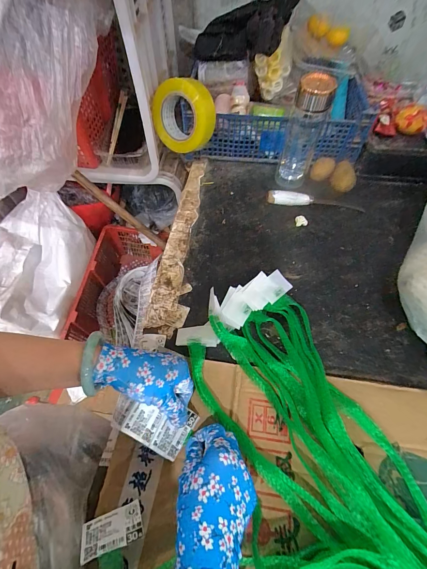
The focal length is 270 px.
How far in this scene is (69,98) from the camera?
0.433 m

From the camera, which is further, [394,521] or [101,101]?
[101,101]

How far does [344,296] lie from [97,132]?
0.645 m

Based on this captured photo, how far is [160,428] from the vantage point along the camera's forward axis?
13.26 inches

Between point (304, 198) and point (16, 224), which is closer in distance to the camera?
point (304, 198)

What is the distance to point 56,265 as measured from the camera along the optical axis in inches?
29.12

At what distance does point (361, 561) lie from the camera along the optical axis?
265mm

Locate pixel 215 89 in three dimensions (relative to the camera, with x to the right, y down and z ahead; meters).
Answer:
(0.004, -0.429, 0.602)

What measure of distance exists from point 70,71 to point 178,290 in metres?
0.379

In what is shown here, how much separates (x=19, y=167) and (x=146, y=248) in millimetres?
498

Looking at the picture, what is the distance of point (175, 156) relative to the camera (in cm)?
71.2

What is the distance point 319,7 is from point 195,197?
1.534 feet

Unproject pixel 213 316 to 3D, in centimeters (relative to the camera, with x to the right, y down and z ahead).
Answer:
(0.0, 4.8, 41.1)

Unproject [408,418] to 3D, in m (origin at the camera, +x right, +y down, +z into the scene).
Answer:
(0.252, 0.174, 0.354)

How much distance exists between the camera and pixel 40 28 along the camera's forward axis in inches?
15.58

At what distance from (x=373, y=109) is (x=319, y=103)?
0.127m

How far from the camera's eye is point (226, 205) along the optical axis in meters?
0.565

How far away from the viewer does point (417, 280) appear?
0.368 m

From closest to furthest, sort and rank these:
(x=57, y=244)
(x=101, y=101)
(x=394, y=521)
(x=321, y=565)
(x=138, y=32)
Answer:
1. (x=321, y=565)
2. (x=394, y=521)
3. (x=138, y=32)
4. (x=101, y=101)
5. (x=57, y=244)

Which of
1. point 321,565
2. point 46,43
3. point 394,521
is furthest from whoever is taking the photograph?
point 46,43

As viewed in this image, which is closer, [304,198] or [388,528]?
[388,528]

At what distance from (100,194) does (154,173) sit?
140mm

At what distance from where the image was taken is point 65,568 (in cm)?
25.8
